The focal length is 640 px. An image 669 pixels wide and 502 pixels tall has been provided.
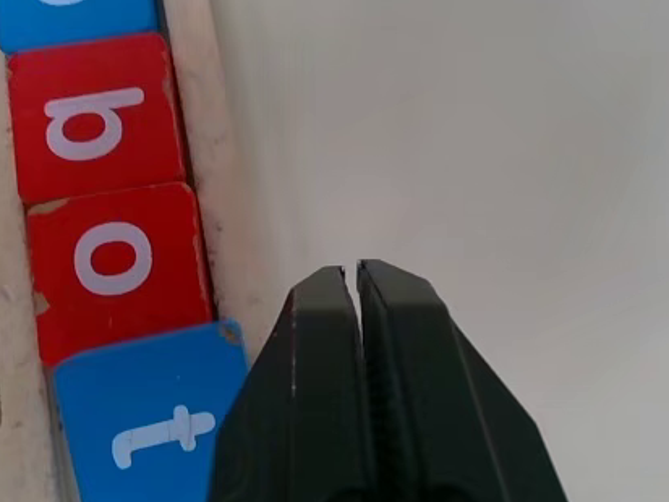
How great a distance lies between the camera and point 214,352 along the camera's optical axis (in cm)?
10.5

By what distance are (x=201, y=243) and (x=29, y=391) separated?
0.039 meters

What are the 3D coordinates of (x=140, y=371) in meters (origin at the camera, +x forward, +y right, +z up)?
(0.104, -0.032, -0.020)

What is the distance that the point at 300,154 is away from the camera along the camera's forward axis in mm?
140

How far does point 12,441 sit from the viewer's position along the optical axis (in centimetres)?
10.8

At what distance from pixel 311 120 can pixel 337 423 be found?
92 millimetres

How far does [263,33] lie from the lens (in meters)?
0.145

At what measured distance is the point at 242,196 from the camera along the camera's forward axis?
0.118 meters

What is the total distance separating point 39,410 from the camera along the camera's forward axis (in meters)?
0.110

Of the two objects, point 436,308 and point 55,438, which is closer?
point 436,308

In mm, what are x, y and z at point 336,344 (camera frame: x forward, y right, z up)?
(72, 0, -10)

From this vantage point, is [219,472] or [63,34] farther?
[63,34]

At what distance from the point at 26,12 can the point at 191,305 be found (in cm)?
6.5

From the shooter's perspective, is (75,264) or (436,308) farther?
(75,264)

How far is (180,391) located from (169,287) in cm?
1.7

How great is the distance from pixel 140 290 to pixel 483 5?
4.03 inches

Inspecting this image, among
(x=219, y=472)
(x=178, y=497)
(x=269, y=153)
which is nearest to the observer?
(x=219, y=472)

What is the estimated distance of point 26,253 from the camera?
0.115 meters

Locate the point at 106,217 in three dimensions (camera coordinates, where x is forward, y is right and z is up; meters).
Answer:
(0.111, -0.040, 0.006)

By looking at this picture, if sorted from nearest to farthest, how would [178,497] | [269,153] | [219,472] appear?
[219,472], [178,497], [269,153]

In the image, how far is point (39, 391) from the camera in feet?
0.362

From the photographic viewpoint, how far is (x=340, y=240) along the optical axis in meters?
0.136
